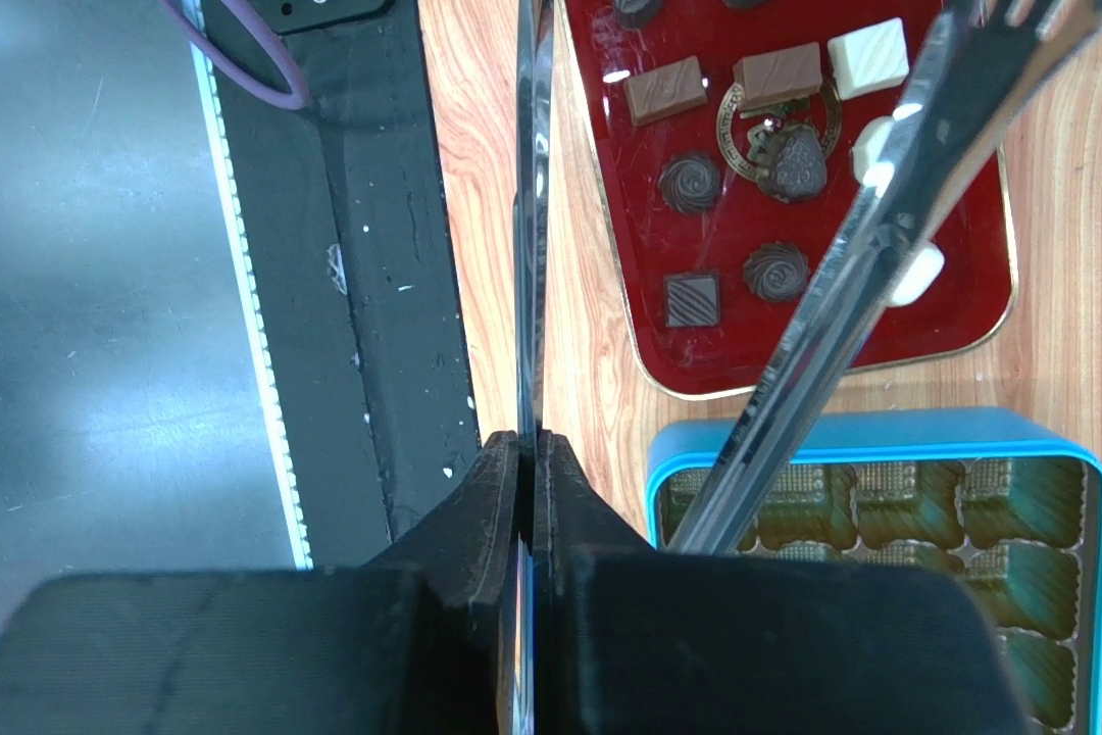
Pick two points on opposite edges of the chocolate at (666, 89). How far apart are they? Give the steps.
Actual size ≈ 3.4 cm
Opposite edges: (628, 103), (702, 78)
Size in the image = √((702 − 628)² + (103 − 78)²) = 78 px
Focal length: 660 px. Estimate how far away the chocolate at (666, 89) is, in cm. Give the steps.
Distance from the camera = focal length × actual size ÷ size in the image = 660 × 3.4 ÷ 78 = 28.8 cm
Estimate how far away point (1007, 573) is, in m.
0.288
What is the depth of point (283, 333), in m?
0.378
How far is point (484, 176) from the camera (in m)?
0.340
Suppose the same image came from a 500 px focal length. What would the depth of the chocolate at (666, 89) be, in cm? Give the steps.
Distance from the camera = focal length × actual size ÷ size in the image = 500 × 3.4 ÷ 78 = 21.8 cm
